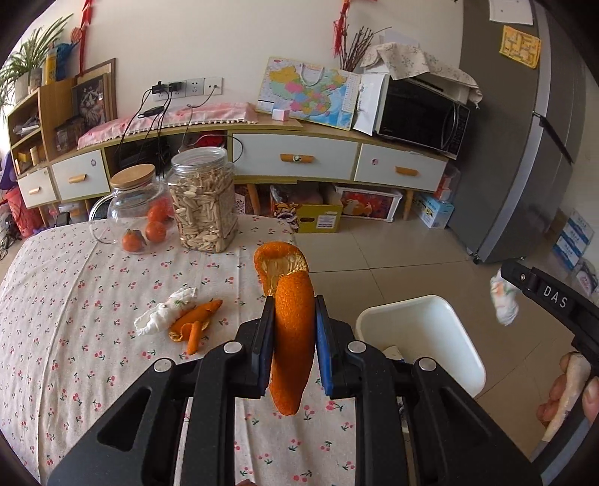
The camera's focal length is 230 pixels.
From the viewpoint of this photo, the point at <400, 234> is 101.9 cm away.
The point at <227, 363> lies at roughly 6.8 cm from the camera.
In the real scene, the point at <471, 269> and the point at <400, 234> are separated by 41.3 cm, point to point.
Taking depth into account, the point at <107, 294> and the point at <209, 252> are 18.8 cm apart.
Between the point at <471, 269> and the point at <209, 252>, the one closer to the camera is the point at <209, 252>.
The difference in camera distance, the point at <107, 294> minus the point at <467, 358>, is -4.4 cm.
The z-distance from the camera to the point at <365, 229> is 101.4 cm.
